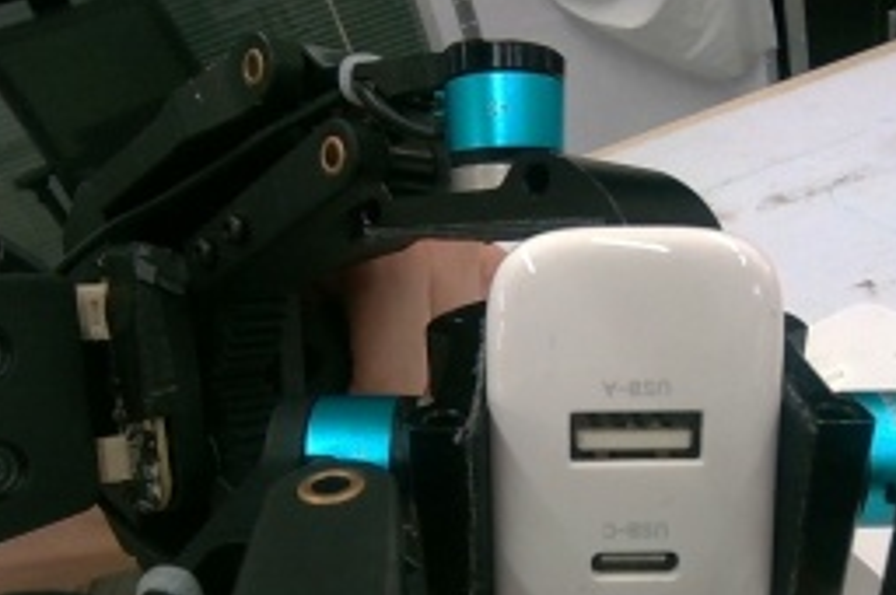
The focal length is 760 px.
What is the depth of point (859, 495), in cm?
8.6
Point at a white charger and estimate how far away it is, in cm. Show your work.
Pixel: (635, 309)
Edges: (491, 467), (775, 467)
Size in the image = 775 - 491 = 284 px
Real size ~ 3.3 cm
Distance = focal length * real size / size in the image = 760 * 3.3 / 284 = 8.8 cm
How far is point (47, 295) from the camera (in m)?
0.125
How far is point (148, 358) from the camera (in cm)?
12.9
